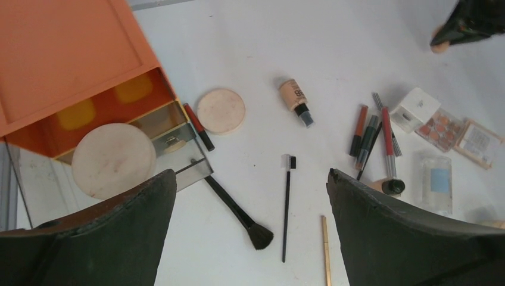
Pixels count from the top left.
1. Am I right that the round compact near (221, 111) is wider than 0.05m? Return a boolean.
true
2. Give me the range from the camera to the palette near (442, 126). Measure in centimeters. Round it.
48cm
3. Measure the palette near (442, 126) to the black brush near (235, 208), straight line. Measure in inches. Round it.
16in
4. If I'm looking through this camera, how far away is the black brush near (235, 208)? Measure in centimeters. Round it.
42cm
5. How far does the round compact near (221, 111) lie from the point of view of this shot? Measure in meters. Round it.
0.47m
